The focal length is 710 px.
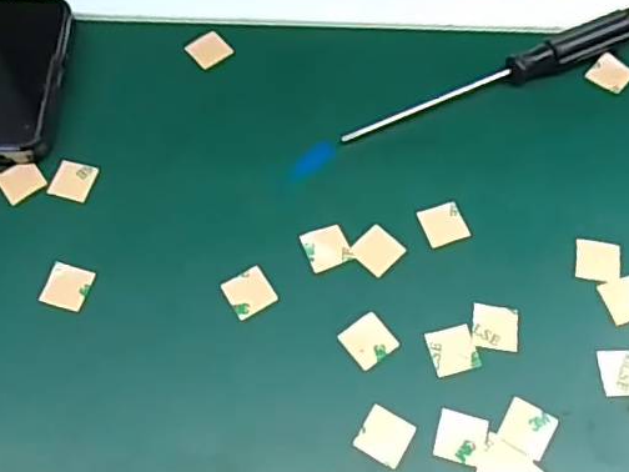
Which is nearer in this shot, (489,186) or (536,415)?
(536,415)

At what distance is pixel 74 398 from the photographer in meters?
0.236

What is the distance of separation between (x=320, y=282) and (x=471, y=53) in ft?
0.390

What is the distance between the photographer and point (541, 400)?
0.768ft

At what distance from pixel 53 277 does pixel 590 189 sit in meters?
0.200

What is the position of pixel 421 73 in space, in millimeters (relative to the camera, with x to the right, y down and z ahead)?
(43, -66, 291)

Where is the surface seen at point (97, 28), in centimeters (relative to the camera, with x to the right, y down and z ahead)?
(-9.3, -9.0, 30.7)

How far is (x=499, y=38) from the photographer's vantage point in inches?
11.84

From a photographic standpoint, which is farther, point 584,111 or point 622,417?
point 584,111

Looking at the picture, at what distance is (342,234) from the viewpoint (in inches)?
10.31

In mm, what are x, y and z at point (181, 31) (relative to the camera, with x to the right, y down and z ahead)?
(-57, -87, 306)

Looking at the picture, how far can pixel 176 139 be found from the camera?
0.281 m

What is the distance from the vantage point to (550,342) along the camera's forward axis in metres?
0.242

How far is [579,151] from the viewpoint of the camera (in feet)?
0.909

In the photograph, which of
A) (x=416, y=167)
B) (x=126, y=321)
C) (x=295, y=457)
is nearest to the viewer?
(x=295, y=457)

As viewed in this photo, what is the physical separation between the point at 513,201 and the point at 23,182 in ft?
0.609

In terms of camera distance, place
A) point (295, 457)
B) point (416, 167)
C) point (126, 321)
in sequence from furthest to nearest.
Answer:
1. point (416, 167)
2. point (126, 321)
3. point (295, 457)

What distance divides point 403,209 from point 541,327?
0.064m

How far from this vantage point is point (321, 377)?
9.36 inches

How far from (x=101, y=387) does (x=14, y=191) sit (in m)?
0.087

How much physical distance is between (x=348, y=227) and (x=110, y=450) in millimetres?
111

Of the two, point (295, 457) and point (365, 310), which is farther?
point (365, 310)

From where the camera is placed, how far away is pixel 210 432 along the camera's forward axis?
231 mm
